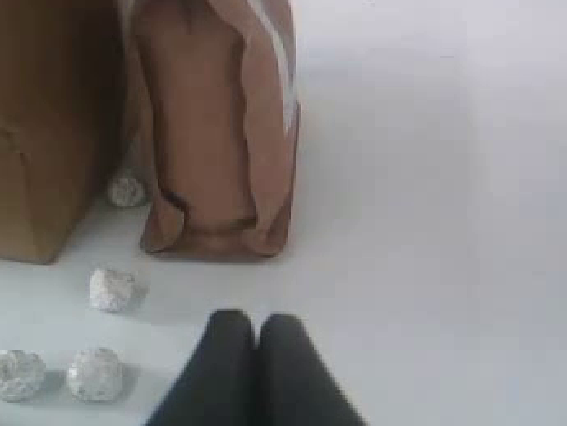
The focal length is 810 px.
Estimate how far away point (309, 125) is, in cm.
45.8
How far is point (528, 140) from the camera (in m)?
0.431
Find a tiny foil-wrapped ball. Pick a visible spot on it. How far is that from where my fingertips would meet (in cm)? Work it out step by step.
Where the fingertips would meet: at (250, 370), depth ≈ 12.0 cm
Tiny foil-wrapped ball: at (97, 372), depth ≈ 30.9 cm
Forward = object depth − fingertip depth = 30.9 − 12.0 = 18.9 cm
Right of the fingertips ≈ -5.9 cm
Down from the fingertips ≈ 5.1 cm
Straight-line distance = √(forward² + right² + down²) = √(18.9² + (-5.9)² + 5.1²) = 20.4 cm
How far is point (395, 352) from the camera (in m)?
0.326
